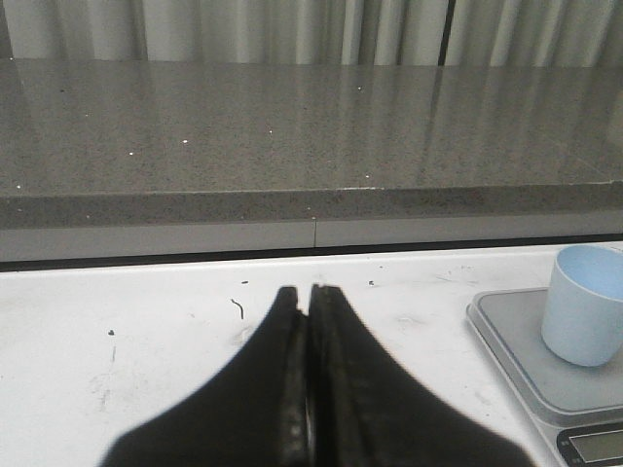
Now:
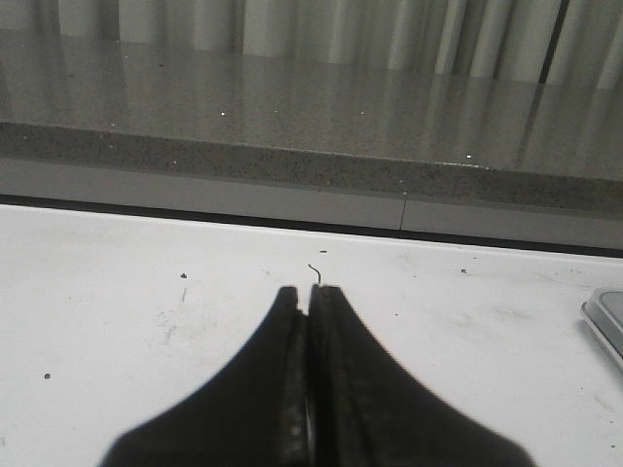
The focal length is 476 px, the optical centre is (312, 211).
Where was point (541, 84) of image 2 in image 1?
[440, 66]
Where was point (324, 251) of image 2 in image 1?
[246, 282]
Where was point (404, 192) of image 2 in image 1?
[313, 216]
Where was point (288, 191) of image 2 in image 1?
[205, 228]
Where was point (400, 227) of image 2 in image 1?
[314, 244]
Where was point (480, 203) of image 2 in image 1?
[381, 218]
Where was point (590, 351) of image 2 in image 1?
[473, 348]
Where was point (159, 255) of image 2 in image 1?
[85, 313]
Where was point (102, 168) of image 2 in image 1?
[14, 230]
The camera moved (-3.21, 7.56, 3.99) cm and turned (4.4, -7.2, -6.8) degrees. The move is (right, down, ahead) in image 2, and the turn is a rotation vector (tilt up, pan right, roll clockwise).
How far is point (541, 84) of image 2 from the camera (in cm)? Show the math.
In image 1: (440, 66)
Lens distortion: small
With the camera's turn undone = (440, 66) rotated by (-4.4, 7.2, 6.8) degrees = (518, 120)
Shift in y = 120 − 84 = 36 px
Pixels from centre = 120 − 211 = -91 px
Depth = (focal length × move down − pixels from centre × move ahead) ÷ shift = (476 × 7.56 − (-91) × 3.99) ÷ 36 = (3598.56 − (-363.09)) ÷ 36 = 3961.65 ÷ 36 = 110.0 cm
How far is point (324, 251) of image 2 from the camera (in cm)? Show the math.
In image 1: (246, 282)
Lens distortion: small
With the camera's turn undone = (246, 282) rotated by (-4.4, 7.2, 6.8) degrees = (296, 314)
Shift in y = 314 − 251 = 63 px
Pixels from centre = 314 − 211 = 103 px
Depth = (focal length × move down − pixels from centre × move ahead) ÷ shift = (476 × 7.56 − 103 × 3.99) ÷ 63 = (3598.56 − 410.97) ÷ 63 = 3187.59 ÷ 63 = 50.6 cm
